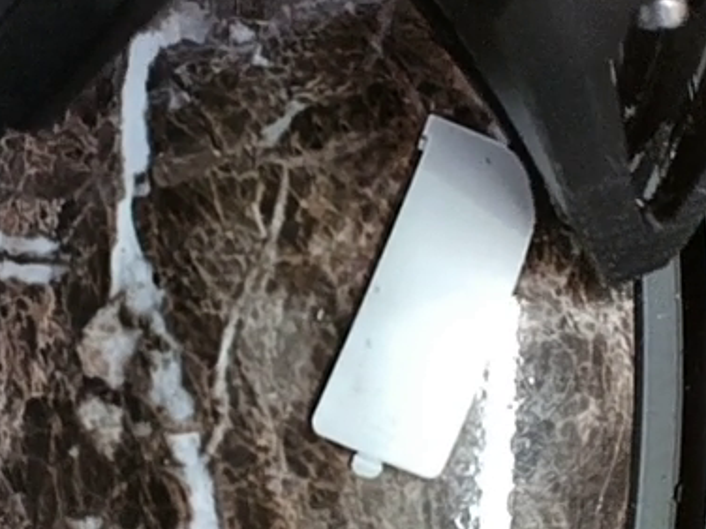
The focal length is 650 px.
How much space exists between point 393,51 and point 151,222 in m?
0.058

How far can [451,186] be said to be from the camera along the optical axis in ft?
0.386

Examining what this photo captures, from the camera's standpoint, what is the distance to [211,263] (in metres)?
0.113

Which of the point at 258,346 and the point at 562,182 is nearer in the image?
the point at 562,182

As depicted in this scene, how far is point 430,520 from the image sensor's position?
106mm

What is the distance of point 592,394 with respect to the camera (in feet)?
0.368

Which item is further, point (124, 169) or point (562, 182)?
point (124, 169)

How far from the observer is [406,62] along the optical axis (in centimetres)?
12.3

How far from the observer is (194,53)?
121 millimetres

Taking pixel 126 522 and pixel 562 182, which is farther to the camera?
pixel 126 522

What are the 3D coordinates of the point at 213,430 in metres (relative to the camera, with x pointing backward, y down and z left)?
(-0.107, 0.029, 0.024)

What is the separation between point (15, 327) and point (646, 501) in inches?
4.84

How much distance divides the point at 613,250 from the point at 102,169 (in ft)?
0.301

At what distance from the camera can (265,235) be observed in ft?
0.376

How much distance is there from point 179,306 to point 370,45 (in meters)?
0.063

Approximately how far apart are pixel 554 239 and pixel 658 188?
0.081 feet

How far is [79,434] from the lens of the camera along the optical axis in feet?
0.345

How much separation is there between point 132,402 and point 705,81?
108 millimetres

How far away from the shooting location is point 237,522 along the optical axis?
0.342 feet

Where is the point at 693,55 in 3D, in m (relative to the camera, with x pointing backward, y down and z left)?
(-0.090, -0.032, -0.055)

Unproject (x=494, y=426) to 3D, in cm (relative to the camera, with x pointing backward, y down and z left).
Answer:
(-11.0, 2.9, -2.5)
